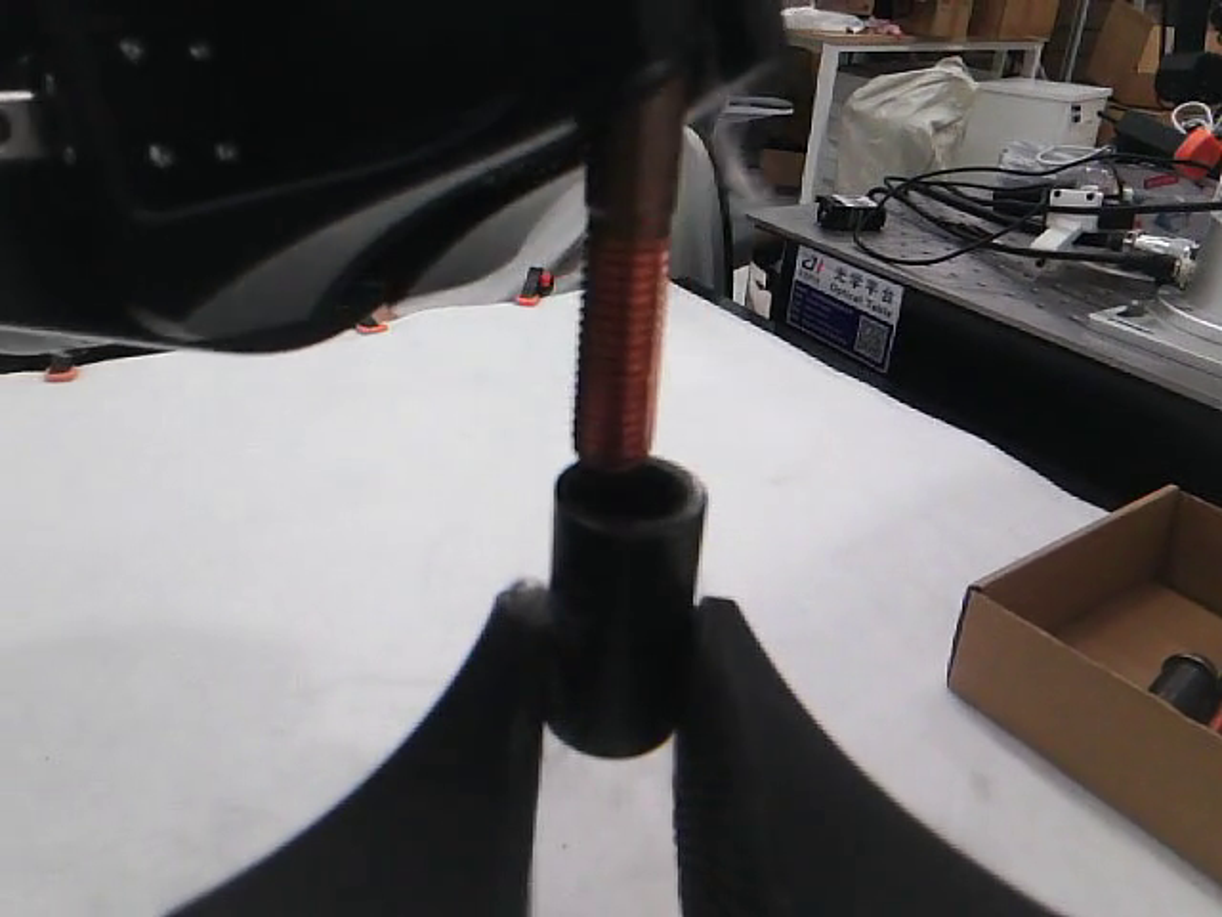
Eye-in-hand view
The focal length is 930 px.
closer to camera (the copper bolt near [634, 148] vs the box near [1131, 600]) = copper bolt
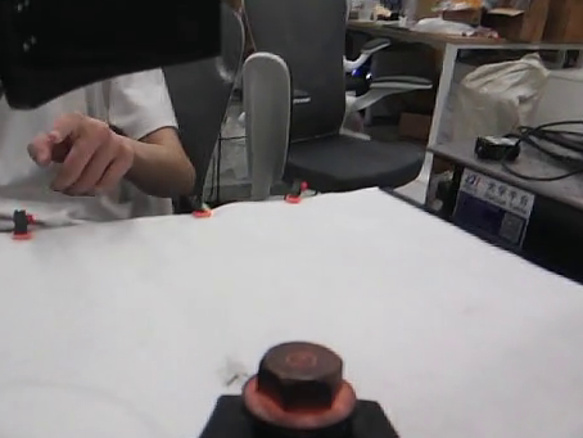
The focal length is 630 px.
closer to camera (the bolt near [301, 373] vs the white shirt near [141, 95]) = bolt
